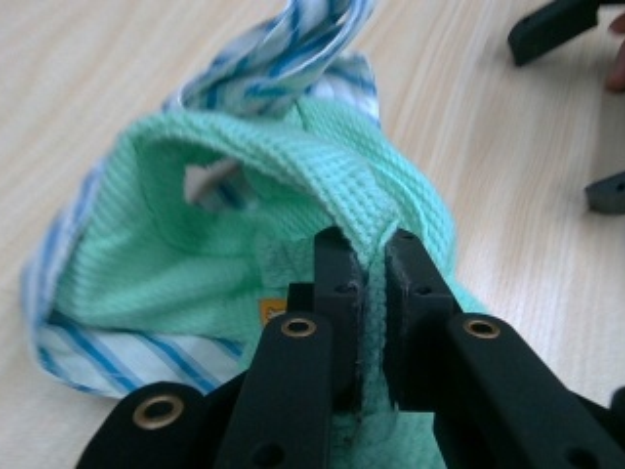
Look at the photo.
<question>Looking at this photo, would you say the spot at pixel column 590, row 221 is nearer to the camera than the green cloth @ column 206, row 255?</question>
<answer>no</answer>
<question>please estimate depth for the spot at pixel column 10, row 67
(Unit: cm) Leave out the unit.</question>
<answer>17.9</answer>
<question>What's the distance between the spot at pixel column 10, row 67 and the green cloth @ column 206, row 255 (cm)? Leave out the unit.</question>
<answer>12.9</answer>
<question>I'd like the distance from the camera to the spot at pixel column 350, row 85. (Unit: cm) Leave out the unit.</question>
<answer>17.0</answer>
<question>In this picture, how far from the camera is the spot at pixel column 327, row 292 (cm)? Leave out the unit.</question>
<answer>8.0</answer>
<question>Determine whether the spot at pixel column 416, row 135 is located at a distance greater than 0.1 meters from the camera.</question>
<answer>yes</answer>
